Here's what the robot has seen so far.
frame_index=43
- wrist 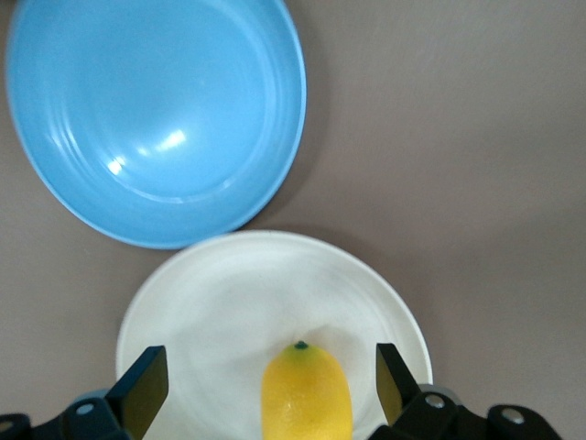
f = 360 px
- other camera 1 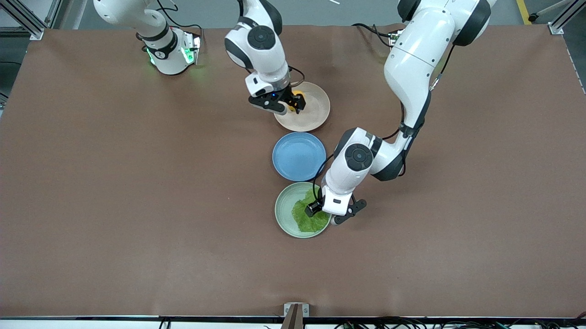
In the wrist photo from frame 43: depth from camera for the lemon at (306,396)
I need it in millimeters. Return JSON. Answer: {"estimate_mm": 200}
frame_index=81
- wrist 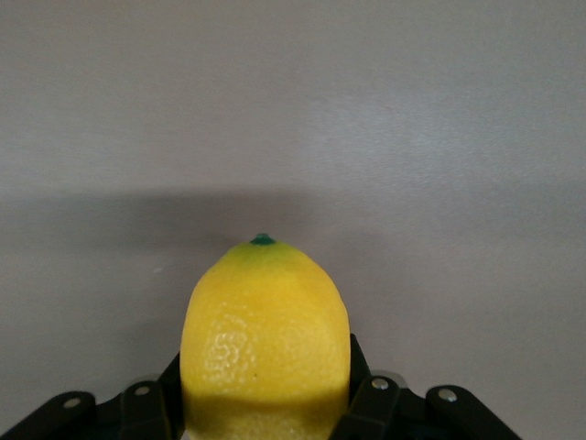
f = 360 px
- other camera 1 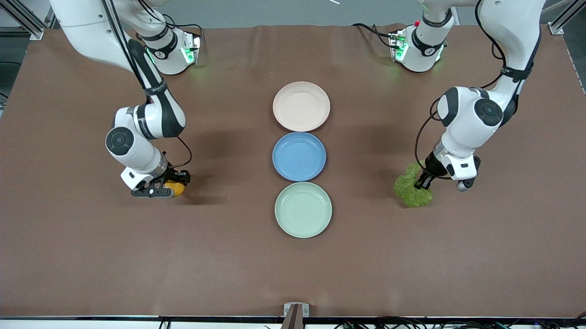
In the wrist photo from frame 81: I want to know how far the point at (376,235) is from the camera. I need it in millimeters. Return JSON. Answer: {"estimate_mm": 189}
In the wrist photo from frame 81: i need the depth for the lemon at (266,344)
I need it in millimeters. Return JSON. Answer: {"estimate_mm": 101}
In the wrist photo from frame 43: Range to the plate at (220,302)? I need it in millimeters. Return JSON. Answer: {"estimate_mm": 254}
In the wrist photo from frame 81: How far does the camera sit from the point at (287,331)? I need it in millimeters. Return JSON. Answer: {"estimate_mm": 104}
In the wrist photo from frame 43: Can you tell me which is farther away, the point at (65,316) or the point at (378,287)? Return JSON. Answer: {"estimate": "point at (65,316)"}
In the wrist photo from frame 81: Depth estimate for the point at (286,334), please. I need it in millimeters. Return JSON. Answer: {"estimate_mm": 103}
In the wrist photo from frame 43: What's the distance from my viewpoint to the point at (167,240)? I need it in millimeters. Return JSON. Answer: {"estimate_mm": 232}
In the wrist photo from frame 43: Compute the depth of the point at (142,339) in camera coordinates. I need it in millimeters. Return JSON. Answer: {"estimate_mm": 246}
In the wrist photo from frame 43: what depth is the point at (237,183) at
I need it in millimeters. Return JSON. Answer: {"estimate_mm": 237}
